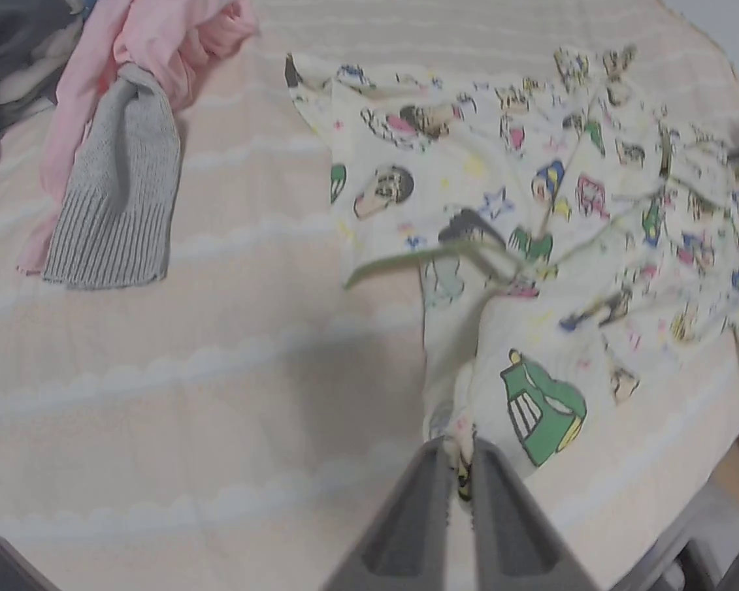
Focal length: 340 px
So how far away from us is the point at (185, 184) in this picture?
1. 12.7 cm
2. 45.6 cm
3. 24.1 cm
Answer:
3
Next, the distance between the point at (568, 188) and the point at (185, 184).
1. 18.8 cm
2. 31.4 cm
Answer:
2
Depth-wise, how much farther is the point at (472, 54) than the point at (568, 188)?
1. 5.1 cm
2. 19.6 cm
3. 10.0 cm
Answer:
3
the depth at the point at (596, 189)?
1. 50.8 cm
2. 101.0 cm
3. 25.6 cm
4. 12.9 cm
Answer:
3
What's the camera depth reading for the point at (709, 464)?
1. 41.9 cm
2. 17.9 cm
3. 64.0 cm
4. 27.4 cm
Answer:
2
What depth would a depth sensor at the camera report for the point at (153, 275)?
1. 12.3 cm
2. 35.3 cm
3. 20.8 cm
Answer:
3
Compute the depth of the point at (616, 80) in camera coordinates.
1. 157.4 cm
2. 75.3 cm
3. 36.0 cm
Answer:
3
